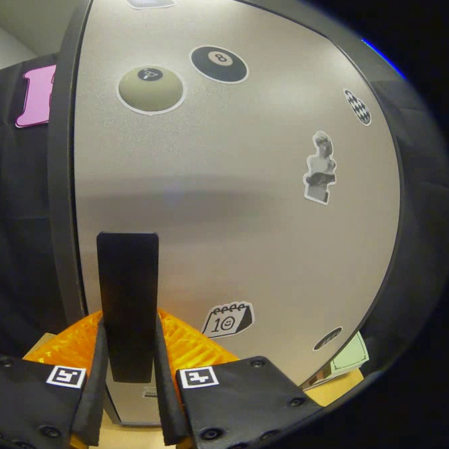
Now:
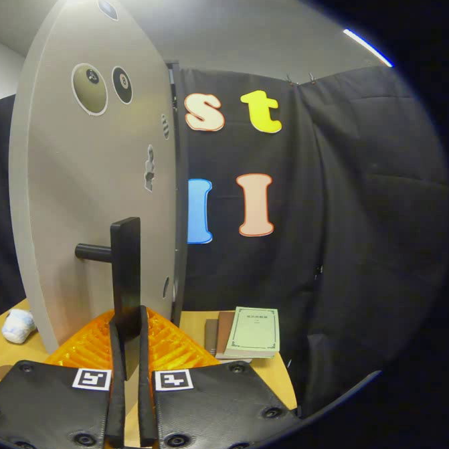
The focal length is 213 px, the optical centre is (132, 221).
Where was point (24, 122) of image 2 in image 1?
moved
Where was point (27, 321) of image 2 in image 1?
hidden
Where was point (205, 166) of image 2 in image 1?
hidden
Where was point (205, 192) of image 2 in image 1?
hidden
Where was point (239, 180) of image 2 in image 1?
hidden
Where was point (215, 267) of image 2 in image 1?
hidden
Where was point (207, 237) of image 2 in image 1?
hidden
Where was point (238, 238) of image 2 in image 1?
hidden
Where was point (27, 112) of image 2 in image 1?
moved
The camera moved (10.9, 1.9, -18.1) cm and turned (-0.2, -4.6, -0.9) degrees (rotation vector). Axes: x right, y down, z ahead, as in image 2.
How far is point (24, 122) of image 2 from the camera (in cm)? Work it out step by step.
In image 1: it moved, so can't triangulate
Depth ≈ 8.5 cm
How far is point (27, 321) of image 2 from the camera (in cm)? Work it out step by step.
In image 1: hidden, so can't triangulate
Depth ≈ 56.9 cm
